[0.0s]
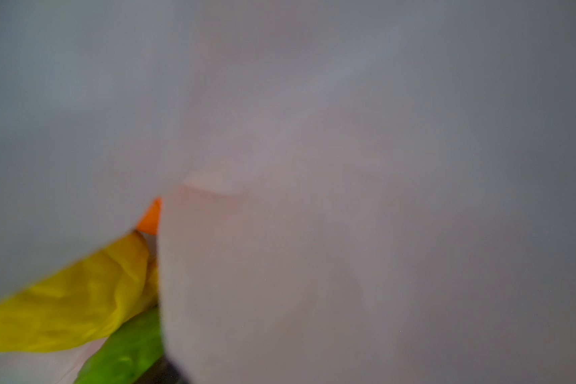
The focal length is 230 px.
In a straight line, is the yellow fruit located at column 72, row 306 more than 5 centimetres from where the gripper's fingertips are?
yes
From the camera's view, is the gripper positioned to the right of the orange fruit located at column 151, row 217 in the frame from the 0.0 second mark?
yes
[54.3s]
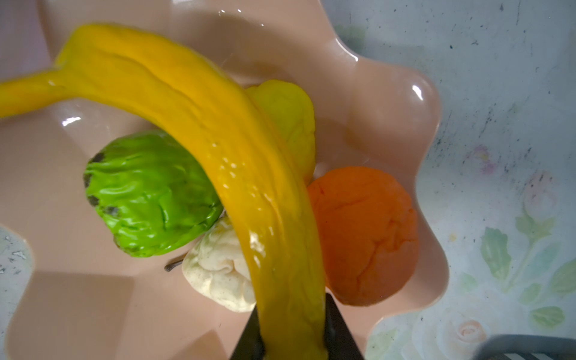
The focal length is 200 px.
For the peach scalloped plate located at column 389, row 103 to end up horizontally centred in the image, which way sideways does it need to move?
left
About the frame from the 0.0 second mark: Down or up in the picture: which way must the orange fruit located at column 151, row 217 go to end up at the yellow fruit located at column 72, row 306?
down
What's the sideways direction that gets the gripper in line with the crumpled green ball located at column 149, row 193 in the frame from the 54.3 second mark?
left
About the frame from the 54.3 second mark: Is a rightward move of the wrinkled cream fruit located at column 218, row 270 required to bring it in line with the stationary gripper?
yes
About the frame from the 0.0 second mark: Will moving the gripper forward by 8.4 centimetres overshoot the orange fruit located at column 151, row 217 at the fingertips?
yes
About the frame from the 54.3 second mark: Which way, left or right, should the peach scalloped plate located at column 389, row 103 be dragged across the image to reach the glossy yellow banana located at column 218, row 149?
left
